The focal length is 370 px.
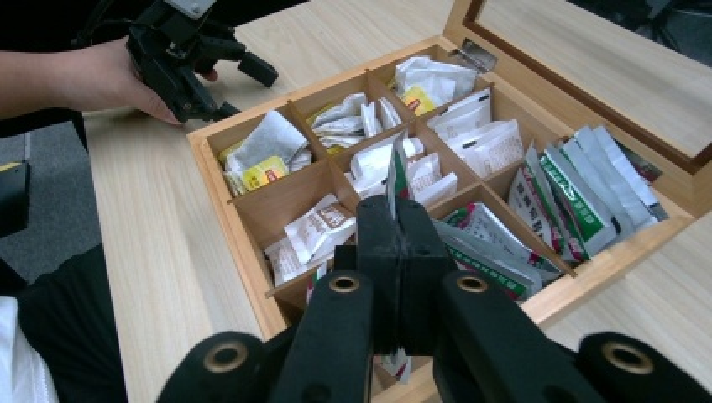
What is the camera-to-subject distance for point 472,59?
0.971 feet

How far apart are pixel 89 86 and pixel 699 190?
460 mm

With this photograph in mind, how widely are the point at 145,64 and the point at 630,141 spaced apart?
37.5 centimetres

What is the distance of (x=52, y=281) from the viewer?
1.093 feet

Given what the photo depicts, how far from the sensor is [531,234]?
0.20 m

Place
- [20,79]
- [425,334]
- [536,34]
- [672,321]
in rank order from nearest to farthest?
[425,334], [672,321], [20,79], [536,34]

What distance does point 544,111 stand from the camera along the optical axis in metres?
0.25

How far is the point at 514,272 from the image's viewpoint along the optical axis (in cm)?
18.1

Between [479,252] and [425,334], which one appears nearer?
[425,334]

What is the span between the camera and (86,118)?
409 mm

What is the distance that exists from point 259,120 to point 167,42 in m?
0.13

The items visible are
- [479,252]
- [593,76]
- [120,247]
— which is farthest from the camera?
[593,76]

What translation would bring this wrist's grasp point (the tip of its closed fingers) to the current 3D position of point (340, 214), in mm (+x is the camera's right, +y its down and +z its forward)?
(-19, 2, 125)

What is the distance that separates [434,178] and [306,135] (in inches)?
3.86

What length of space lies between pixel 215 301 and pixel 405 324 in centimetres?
22.6

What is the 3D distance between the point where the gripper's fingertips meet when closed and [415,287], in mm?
37

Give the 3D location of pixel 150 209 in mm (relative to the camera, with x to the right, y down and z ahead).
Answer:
(-183, 7, 323)

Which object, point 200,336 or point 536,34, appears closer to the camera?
point 200,336

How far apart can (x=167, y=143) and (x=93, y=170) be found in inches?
2.90

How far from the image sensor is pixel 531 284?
179mm

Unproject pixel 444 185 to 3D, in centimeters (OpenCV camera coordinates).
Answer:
(5.4, -0.9, 22.2)

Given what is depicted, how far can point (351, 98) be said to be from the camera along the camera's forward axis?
0.29 meters

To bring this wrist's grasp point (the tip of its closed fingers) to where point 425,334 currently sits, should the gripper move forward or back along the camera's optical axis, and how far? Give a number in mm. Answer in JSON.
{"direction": "back", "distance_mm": 33}

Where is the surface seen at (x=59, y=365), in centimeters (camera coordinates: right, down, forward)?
(-24.5, 13.6, 30.0)

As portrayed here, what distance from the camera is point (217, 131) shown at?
269 mm

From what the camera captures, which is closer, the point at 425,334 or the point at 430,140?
the point at 425,334

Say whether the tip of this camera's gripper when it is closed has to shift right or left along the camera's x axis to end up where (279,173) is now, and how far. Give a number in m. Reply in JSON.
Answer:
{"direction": "left", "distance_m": 0.062}
